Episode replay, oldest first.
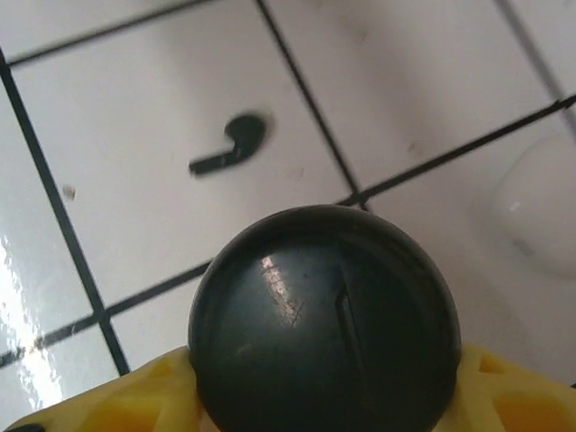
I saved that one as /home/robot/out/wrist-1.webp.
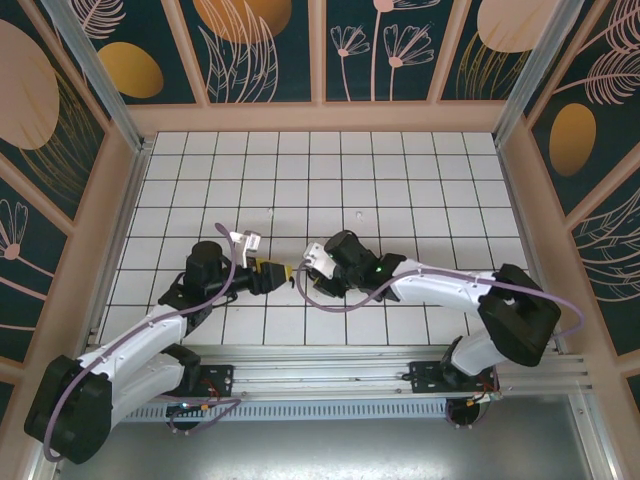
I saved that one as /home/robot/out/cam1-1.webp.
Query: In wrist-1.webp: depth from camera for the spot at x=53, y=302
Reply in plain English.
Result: Maybe 160 mm.
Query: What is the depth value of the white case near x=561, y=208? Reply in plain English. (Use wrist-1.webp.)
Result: The white case near x=561, y=208 sits about 164 mm away.
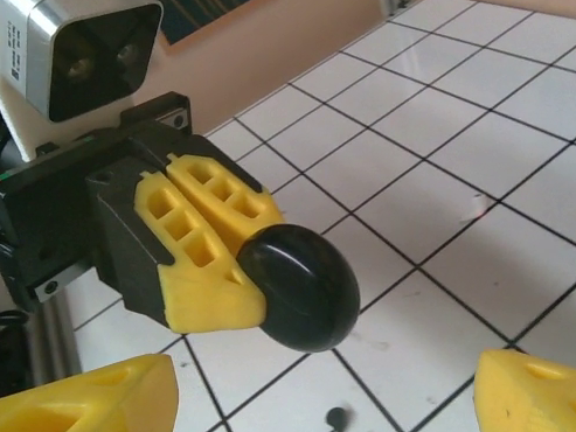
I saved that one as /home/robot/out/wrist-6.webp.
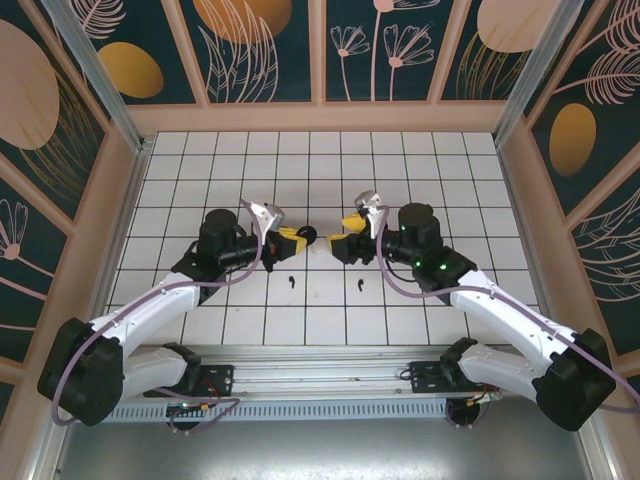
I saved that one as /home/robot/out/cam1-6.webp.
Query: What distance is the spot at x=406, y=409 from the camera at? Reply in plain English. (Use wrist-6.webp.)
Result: The spot at x=406, y=409 sits about 318 mm away.
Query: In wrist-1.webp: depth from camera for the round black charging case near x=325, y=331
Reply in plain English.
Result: Approximately 74 mm.
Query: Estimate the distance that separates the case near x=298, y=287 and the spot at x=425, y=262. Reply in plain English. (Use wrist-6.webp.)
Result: About 273 mm.
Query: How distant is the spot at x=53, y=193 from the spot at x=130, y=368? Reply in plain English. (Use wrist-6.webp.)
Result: ~111 mm
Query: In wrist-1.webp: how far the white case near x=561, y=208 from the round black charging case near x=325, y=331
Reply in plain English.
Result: Close to 132 mm.
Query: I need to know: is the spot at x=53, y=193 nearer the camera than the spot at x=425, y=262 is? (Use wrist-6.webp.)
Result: Yes.
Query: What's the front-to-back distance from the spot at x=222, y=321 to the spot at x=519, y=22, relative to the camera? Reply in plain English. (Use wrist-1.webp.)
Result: Around 118 mm deeper.
